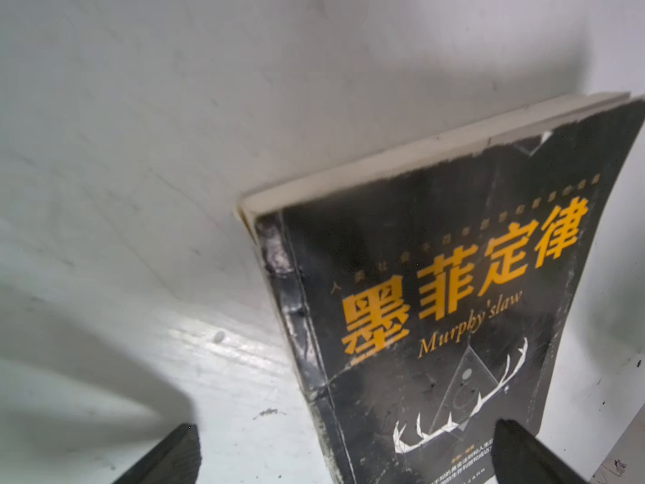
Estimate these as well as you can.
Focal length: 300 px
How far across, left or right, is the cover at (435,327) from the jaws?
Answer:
Right: 33 mm.
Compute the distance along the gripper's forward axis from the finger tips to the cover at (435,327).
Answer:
31 mm.
